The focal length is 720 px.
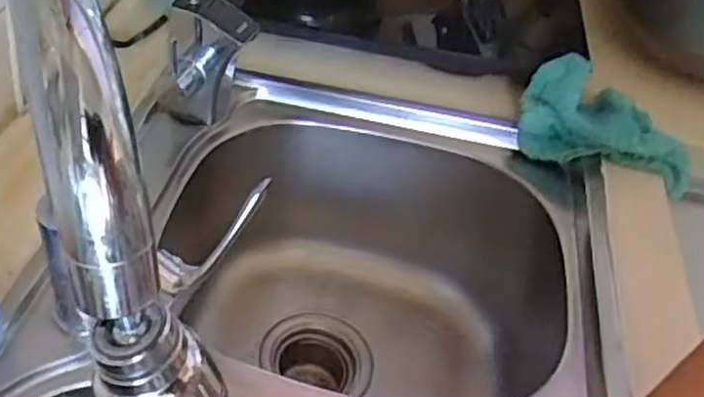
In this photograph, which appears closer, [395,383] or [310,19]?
[395,383]

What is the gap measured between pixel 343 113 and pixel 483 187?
152 mm

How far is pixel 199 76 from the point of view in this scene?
2.029 ft

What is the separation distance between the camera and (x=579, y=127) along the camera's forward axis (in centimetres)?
66.6

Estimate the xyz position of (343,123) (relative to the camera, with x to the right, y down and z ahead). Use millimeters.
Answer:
(-10, -74, 703)

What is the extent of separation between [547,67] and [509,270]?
0.668 feet

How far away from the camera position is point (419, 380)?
0.72m

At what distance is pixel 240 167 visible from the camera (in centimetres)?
72.7

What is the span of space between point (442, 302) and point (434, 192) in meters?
0.11

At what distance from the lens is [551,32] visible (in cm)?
108.0

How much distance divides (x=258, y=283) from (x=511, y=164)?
29.0 centimetres

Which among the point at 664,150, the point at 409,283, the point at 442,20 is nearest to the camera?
the point at 664,150

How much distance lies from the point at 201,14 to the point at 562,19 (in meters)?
0.64

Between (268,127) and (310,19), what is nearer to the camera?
(268,127)

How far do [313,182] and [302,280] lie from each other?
0.380ft

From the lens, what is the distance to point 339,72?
71.9 cm

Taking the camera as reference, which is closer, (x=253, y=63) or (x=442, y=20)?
(x=253, y=63)

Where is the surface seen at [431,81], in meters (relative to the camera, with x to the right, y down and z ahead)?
(0.076, -0.118, 0.727)

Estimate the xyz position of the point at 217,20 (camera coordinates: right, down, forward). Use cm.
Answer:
(-11.5, -15.2, 59.3)

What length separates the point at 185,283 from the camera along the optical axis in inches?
17.56

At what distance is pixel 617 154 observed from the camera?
0.67 m

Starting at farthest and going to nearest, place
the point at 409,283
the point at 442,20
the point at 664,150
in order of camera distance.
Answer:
the point at 442,20, the point at 409,283, the point at 664,150

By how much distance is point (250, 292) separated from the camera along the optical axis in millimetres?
781
